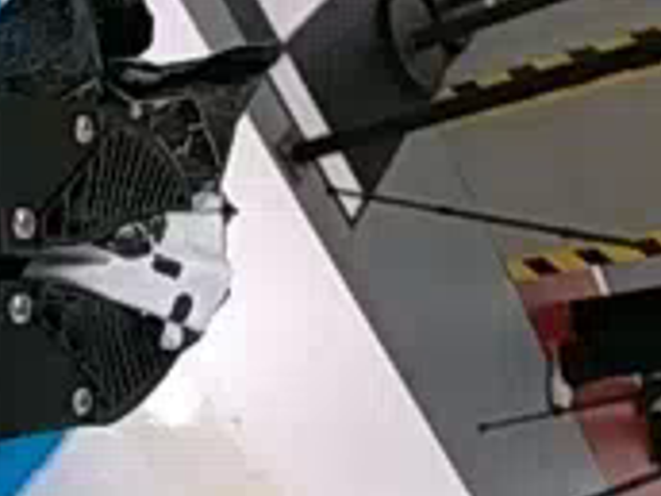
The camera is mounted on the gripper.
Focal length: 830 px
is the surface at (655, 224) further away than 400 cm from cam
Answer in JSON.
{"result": false}
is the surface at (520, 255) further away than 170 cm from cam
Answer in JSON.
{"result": true}
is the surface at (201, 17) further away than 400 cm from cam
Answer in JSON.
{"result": false}
